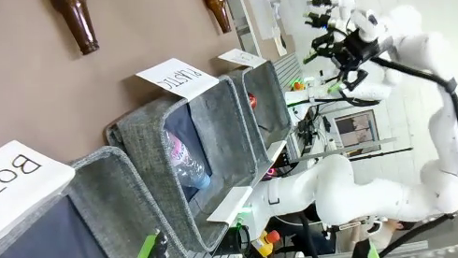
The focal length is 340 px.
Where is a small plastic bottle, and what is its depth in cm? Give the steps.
Location: (190, 168)
Opposite edges: (173, 135), (199, 189)
Span in pixels = sqrt((199 - 173)^2 + (189 - 135)^2) = 60 px
Real span: about 11.7 cm
Depth = focal length * real span / span in pixels = 340 * 11.7 / 60 = 66.3 cm
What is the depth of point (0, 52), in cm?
31.8
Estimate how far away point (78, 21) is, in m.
0.41
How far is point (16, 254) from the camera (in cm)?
29.3
